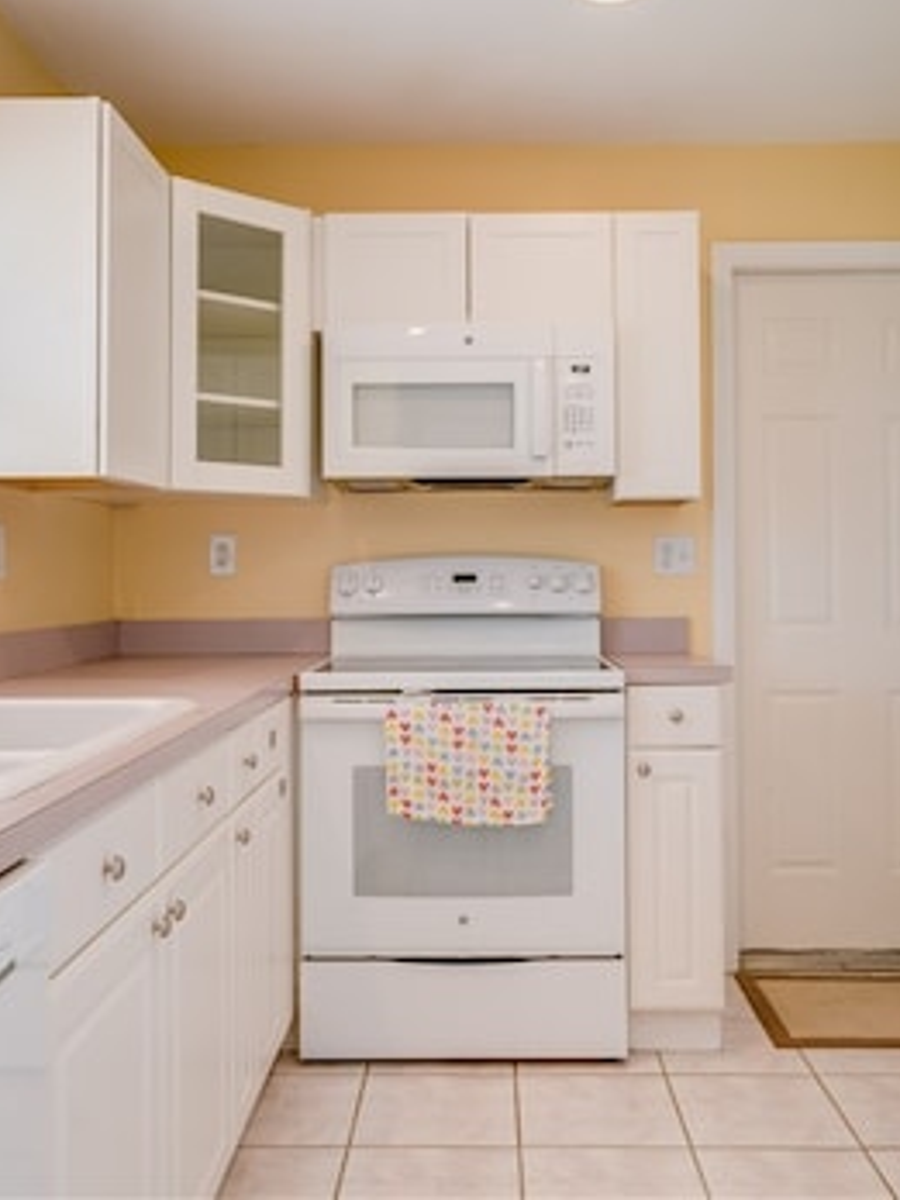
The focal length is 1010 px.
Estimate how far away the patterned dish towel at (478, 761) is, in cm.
223.6
